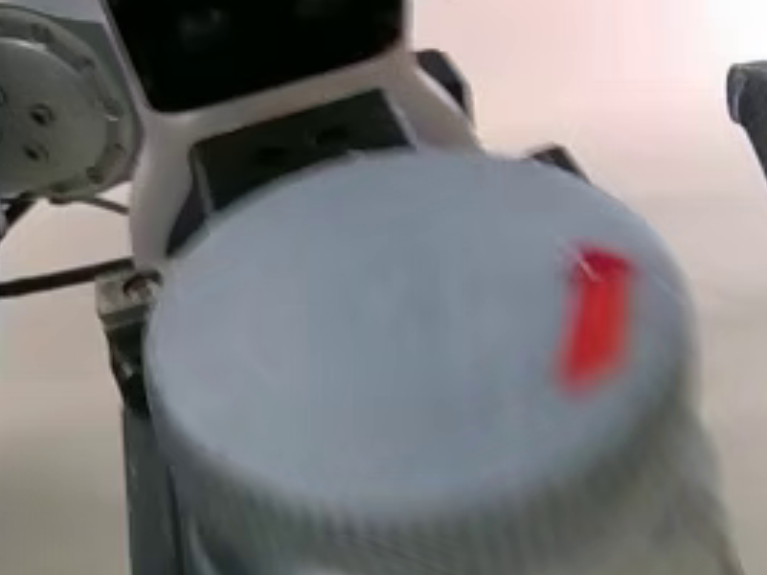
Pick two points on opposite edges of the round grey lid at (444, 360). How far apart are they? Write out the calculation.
Actual size ≈ 4.5 cm
Endpoints: (147, 360), (688, 360)
Apparent size = 688 - 147 = 541 px
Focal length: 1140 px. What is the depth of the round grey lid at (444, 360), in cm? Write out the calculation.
Distance from the camera = focal length × actual size / apparent size = 1140 × 4.5 / 541 = 9.5 cm
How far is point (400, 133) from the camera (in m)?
0.161
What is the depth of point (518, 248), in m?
0.097
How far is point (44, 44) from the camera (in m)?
0.263
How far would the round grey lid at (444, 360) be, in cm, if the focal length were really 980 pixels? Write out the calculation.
Distance from the camera = focal length × actual size / apparent size = 980 × 4.5 / 541 = 8.2 cm
